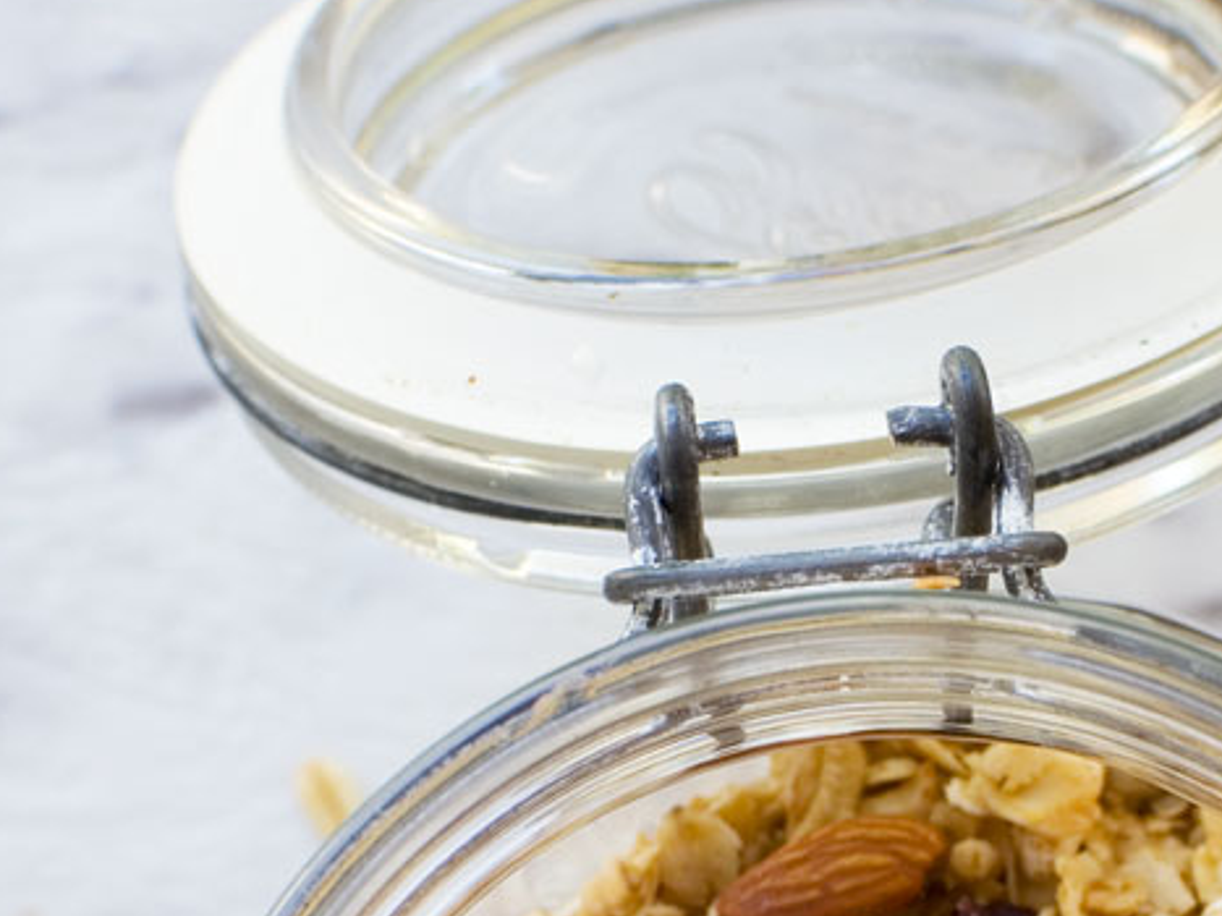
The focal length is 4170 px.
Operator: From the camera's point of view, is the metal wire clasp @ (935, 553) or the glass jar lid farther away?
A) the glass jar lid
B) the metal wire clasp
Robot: A
